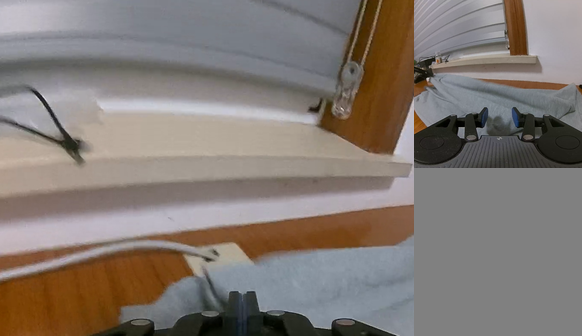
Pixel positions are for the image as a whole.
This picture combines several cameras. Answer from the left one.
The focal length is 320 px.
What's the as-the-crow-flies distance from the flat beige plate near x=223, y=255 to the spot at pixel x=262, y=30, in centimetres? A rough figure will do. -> Approximately 28 cm.
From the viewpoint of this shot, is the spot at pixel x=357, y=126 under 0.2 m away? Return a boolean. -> False
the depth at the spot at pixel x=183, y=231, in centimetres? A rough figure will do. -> Roughly 36 cm from the viewpoint.
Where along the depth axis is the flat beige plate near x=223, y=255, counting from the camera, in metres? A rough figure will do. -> I'd estimate 0.34 m.
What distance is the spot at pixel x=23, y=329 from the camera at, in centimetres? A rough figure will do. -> The spot at pixel x=23, y=329 sits about 20 cm away.
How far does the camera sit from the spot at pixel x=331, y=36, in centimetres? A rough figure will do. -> The depth is 42 cm.
